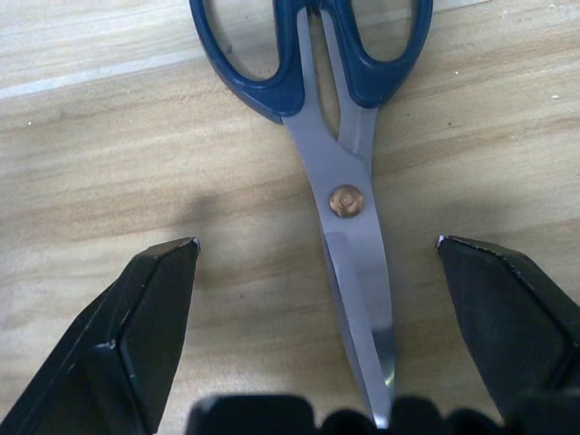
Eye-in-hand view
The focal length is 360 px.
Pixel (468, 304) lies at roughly 86 mm from the camera.
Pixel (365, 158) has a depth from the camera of 111 mm.
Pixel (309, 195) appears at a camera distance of 112 mm.
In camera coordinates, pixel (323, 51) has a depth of 119 mm.
